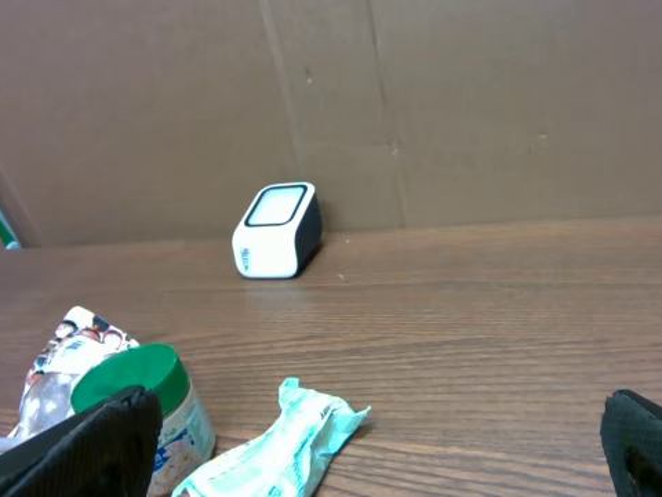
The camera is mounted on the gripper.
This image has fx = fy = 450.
For the green packet at [273, 467], the stationary target, which direction must the small jar at [148, 366] be moved horizontally in the image? Return JSON.
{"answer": "right"}

Can you tell me whether moving the gripper 0.3 m forward would leave its fingertips short of the small jar at [148, 366]? Return JSON.
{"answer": false}

In the picture, does the path from the green packet at [273, 467] to the small jar at [148, 366] go down or up? Return JSON.
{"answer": "up"}

Suppose the gripper extends 0.07 m forward. Do the fingertips end up beyond the point level with the green packet at [273, 467]? Return JSON.
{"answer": false}

